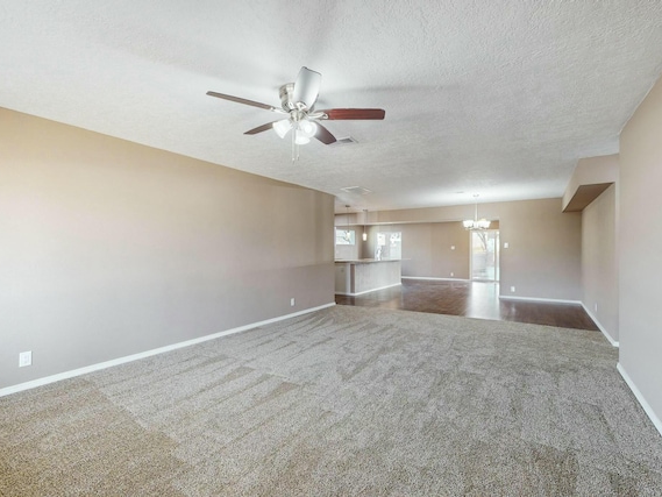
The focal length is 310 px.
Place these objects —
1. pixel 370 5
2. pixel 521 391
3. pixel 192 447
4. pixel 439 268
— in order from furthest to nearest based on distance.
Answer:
pixel 439 268
pixel 521 391
pixel 192 447
pixel 370 5

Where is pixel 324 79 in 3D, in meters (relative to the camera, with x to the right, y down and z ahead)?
(-0.05, -1.24, 2.28)

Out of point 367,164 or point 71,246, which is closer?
point 71,246

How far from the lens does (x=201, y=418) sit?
235 cm

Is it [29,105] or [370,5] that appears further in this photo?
[29,105]

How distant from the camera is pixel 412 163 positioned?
4.46 meters

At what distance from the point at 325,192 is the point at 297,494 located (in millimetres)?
5628

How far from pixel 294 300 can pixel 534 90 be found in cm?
470

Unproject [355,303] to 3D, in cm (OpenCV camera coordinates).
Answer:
(57, 127, 717)

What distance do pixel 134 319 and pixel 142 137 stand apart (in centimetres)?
205

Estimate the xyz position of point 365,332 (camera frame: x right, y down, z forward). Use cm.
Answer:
(53, 126, 465)

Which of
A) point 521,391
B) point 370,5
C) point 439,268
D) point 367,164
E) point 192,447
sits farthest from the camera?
point 439,268

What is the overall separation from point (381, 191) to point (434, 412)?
4814mm

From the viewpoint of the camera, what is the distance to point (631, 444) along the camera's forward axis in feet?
6.46

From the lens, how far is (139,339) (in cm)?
364

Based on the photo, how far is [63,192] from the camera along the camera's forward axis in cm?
310

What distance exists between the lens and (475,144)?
3.64 meters

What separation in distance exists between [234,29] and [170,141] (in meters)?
2.20

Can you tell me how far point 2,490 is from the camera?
167 cm

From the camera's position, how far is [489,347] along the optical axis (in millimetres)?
3907

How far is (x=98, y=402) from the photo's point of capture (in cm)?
261

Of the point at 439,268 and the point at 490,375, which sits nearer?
the point at 490,375

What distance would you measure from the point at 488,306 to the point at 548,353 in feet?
9.93
